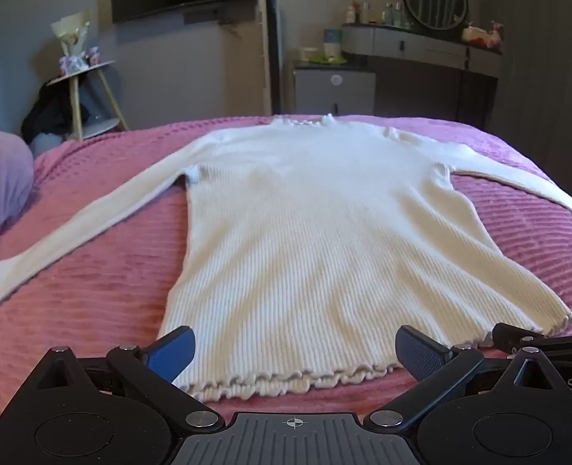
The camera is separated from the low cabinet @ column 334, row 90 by 56.0 inches.
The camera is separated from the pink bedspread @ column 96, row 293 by 11.4 inches.
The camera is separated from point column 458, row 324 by 9.3 inches.
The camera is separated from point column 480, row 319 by 9.2 inches.
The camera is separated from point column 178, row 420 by 2.4 inches.
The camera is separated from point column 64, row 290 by 11.5 inches.
